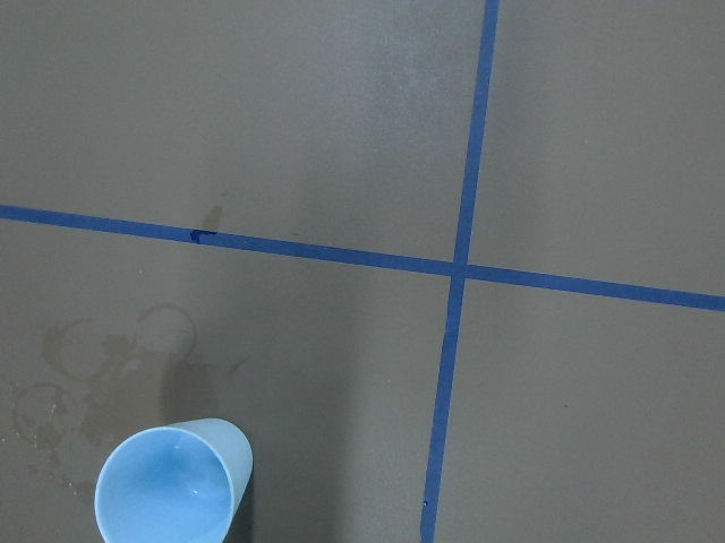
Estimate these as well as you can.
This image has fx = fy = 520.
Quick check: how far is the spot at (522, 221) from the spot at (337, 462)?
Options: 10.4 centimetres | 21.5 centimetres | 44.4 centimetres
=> 21.5 centimetres
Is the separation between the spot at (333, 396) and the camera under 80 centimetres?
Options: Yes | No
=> Yes
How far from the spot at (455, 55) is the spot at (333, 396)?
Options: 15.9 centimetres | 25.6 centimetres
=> 25.6 centimetres
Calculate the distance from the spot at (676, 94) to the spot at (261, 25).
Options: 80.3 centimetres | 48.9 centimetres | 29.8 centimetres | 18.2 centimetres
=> 29.8 centimetres
